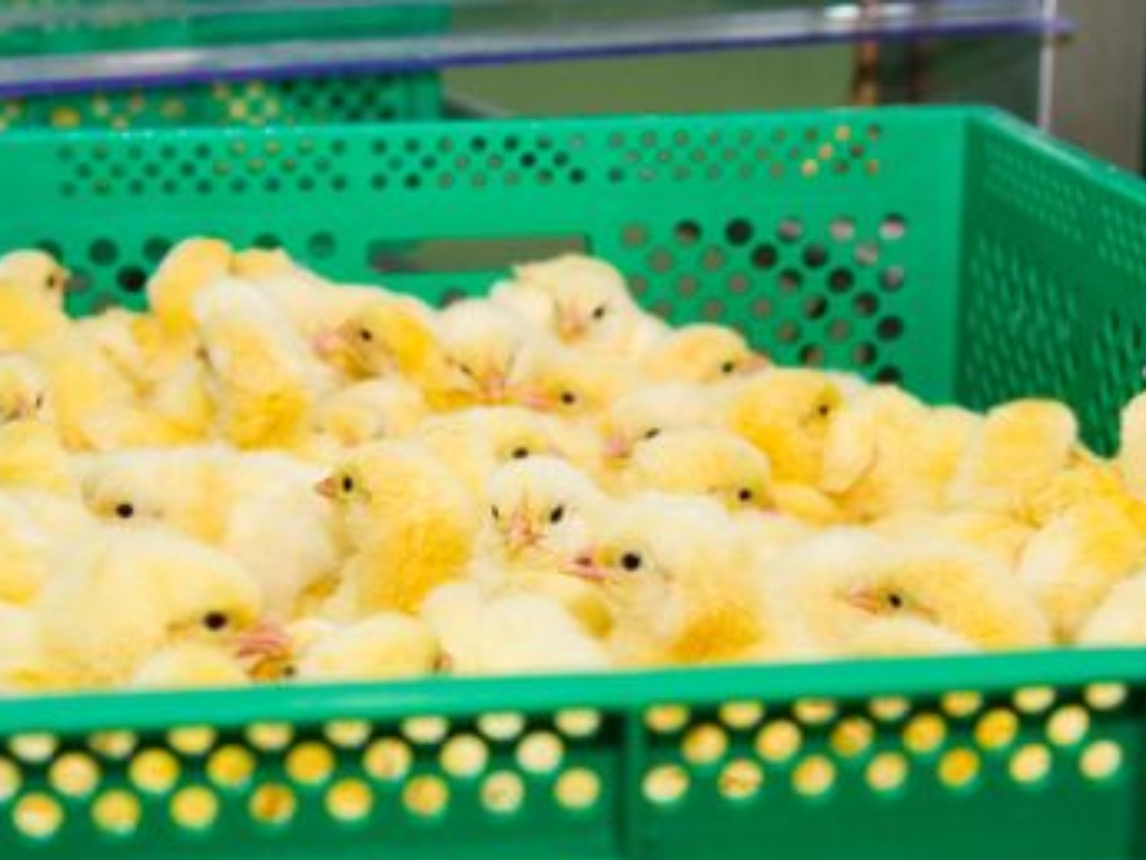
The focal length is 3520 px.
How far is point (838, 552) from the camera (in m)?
0.932
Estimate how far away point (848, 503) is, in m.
1.106
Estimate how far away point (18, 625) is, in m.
0.892
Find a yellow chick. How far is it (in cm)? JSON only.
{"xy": [227, 513], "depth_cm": 100.6}
